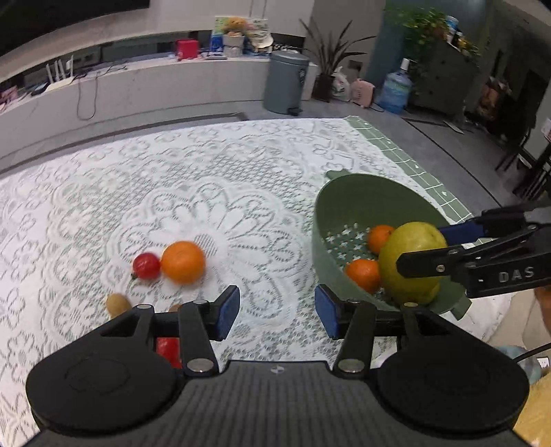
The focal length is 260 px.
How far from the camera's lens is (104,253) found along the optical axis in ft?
0.870

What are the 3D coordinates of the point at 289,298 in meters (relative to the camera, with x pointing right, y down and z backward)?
(0.014, 0.076, -0.276)

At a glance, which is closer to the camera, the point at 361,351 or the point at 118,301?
the point at 361,351

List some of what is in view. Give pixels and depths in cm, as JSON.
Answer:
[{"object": "bowl", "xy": [365, 199], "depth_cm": 33.3}, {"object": "small red fruit", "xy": [146, 265], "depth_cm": 24.4}, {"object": "apple", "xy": [411, 243], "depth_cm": 18.3}]

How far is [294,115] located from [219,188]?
1426 millimetres

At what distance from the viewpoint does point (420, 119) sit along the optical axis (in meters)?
2.298

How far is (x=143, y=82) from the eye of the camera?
1.211 metres

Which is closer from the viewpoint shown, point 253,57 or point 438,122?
point 253,57

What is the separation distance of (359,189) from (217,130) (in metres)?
0.323

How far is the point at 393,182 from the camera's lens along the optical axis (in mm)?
320

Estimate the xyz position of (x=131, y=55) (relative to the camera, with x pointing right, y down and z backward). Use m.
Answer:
(-0.992, -1.190, -1.247)

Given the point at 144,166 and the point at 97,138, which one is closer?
the point at 144,166

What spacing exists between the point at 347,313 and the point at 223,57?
1781 millimetres

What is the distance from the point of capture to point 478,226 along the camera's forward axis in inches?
6.86

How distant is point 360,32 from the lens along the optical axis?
66.92 inches

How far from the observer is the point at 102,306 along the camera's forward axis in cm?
22.2

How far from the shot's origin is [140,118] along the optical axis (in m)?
1.322

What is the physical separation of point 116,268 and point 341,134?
0.540m
